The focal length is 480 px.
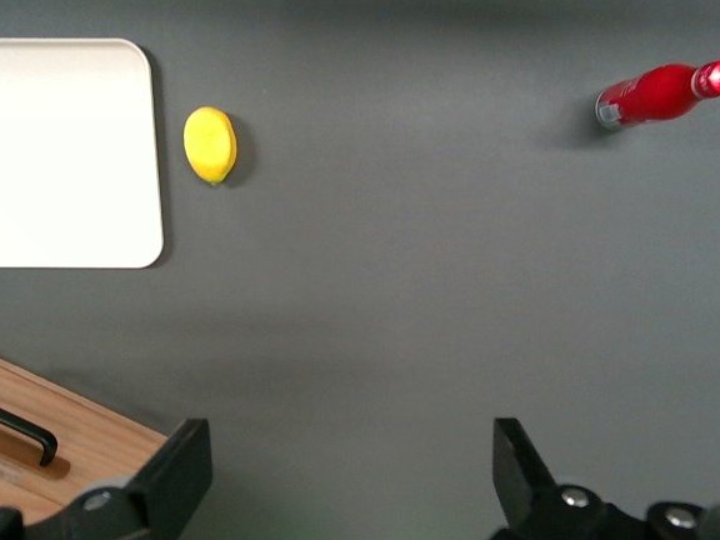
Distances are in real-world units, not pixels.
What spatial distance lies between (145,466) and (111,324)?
0.583 m

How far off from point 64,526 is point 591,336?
24.80 inches

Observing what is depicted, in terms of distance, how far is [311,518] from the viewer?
2.220 feet

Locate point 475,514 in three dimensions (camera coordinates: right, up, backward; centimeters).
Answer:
(16.1, -34.1, -66.7)

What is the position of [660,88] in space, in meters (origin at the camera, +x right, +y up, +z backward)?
(0.280, 0.170, -0.432)

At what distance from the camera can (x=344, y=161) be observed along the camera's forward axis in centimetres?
58.3

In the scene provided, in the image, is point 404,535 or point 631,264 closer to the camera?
point 631,264

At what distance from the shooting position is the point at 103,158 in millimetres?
592

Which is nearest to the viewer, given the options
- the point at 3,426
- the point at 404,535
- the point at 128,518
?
the point at 128,518

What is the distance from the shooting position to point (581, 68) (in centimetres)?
55.1

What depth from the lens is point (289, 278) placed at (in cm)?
61.3

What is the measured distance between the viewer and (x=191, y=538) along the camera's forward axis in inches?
27.13

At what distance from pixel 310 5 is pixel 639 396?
2.114 feet

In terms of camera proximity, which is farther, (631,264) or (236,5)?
(631,264)

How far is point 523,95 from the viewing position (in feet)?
1.837

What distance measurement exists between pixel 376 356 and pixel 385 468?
6.32 inches

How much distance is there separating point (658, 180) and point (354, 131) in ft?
1.237

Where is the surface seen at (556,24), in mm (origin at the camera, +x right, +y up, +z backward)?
(229, 286, -544)

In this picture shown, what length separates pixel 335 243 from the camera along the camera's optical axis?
1.975 ft

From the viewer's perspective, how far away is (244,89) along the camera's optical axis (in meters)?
0.571

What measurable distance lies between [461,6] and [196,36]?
310 millimetres

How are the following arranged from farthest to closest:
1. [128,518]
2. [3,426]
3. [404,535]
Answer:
[404,535] > [3,426] > [128,518]
